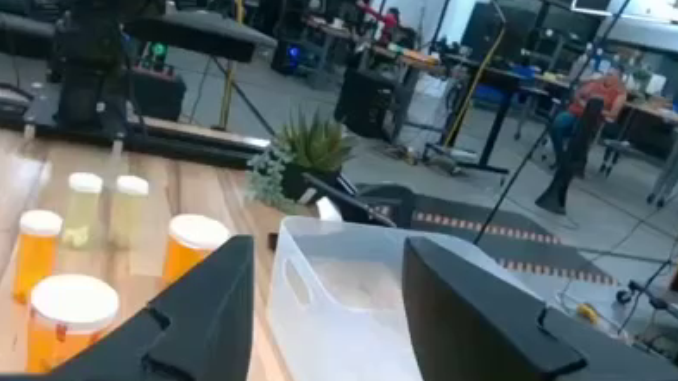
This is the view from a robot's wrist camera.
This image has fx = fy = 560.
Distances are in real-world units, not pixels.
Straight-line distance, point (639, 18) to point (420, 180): 260.6 cm.
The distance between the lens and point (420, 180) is 436.8 cm.
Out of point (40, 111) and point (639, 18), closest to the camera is point (40, 111).
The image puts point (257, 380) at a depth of 38.5 cm.
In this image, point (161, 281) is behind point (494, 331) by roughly 38.3 cm.
